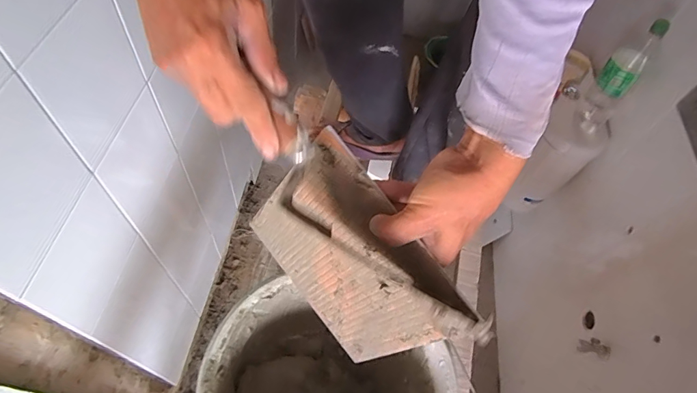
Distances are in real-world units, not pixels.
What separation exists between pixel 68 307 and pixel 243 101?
536mm

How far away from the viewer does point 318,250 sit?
0.412m

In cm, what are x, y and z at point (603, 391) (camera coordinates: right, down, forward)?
(55.2, 42.3, 90.0)

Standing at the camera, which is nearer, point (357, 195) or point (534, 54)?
point (534, 54)

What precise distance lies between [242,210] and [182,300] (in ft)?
1.978

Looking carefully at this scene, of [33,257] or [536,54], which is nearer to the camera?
[536,54]

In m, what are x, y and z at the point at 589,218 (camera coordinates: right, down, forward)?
(0.608, 0.054, 1.047)

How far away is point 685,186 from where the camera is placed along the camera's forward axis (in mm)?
807

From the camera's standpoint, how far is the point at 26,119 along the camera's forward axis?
1.578 feet

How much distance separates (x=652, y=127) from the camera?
89.0 cm

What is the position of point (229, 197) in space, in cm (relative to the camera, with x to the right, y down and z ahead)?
(-38.6, 0.3, 134.4)

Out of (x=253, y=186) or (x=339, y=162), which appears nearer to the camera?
(x=339, y=162)

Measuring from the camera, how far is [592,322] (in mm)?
995

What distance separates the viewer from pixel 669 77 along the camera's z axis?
0.838 metres

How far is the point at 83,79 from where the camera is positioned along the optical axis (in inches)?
22.30

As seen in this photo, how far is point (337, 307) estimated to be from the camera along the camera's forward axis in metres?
0.438

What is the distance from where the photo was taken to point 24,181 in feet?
1.622

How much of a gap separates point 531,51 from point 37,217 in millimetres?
584

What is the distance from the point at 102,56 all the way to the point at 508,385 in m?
1.402

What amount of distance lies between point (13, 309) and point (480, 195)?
584 millimetres

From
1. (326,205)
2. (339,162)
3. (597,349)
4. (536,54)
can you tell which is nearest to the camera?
(536,54)

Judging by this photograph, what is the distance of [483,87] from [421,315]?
0.637 ft

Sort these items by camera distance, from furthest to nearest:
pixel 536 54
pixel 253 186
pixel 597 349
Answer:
pixel 253 186 > pixel 597 349 > pixel 536 54
